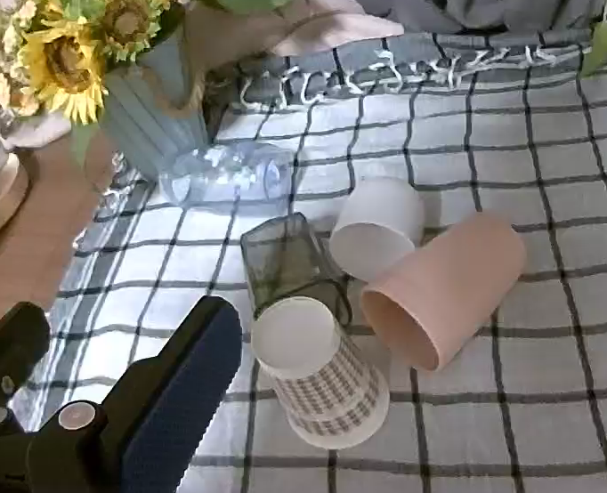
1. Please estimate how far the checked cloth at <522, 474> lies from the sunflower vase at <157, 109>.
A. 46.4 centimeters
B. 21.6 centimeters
A.
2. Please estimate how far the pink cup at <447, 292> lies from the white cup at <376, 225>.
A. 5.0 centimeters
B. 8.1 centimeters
B.
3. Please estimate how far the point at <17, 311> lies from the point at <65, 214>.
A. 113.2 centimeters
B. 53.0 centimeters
B.
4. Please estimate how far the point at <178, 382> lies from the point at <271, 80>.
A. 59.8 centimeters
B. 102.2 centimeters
A.
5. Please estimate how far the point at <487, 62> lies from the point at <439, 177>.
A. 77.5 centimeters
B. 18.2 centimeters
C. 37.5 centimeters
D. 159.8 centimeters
B.
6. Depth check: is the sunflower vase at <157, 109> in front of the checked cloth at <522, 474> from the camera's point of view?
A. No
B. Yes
A.
